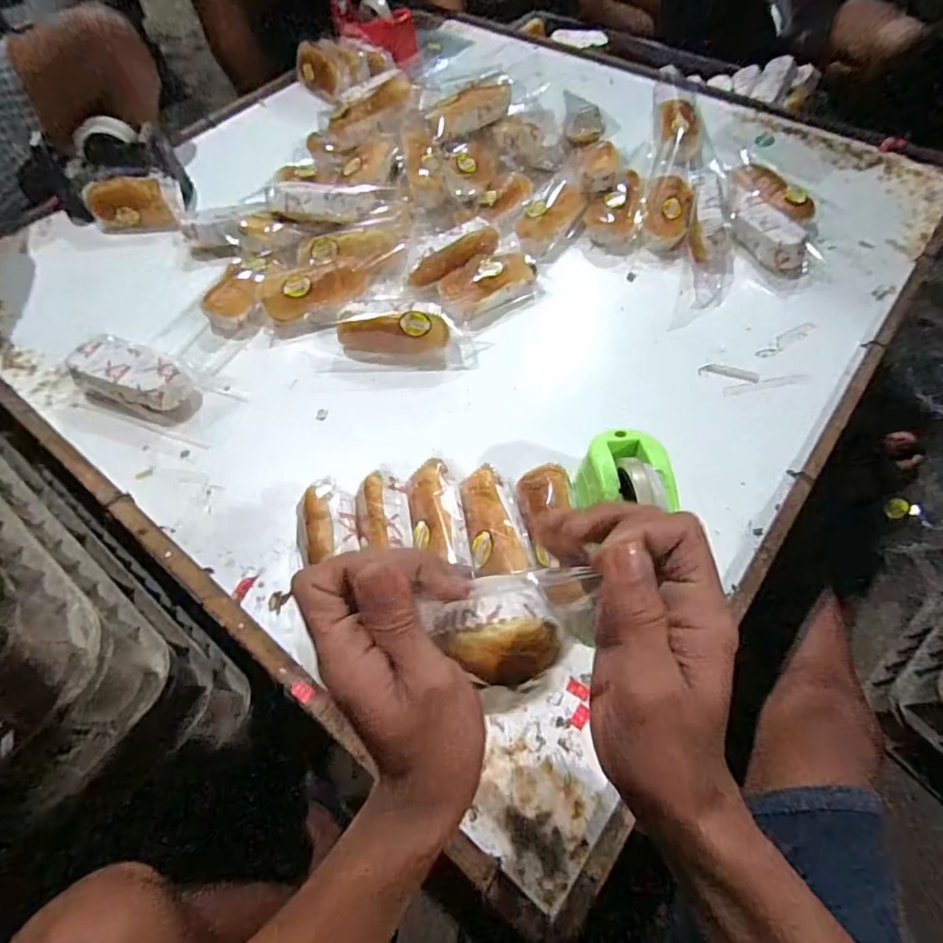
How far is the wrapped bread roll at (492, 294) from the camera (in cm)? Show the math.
Edges: (445, 311), (531, 261)
Actual span ≈ 13.6 cm
Span in the image = sqrt((531 - 445)^2 + (311 - 261)^2) = 99 px
Focal length ≈ 520 px
Depth = focal length * actual span / span in the image = 520 * 13.6 / 99 = 71.4 cm
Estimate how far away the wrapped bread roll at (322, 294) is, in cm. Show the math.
Edges: (263, 311), (369, 275)
Actual span ≈ 15.0 cm
Span in the image = sqrt((369 - 263)^2 + (311 - 275)^2) = 112 px
Depth = focal length * actual span / span in the image = 520 * 15.0 / 112 = 69.6 cm
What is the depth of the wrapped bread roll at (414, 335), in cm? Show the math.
Edges: (336, 338), (471, 338)
Actual span ≈ 17.0 cm
Span in the image = 471 - 336 = 135 px
Depth = focal length * actual span / span in the image = 520 * 17.0 / 135 = 65.5 cm
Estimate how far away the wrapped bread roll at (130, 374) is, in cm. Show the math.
Edges: (69, 355), (192, 396)
Actual span ≈ 15.7 cm
Span in the image = sqrt((192 - 69)^2 + (396 - 355)^2) = 130 px
Depth = focal length * actual span / span in the image = 520 * 15.7 / 130 = 62.8 cm
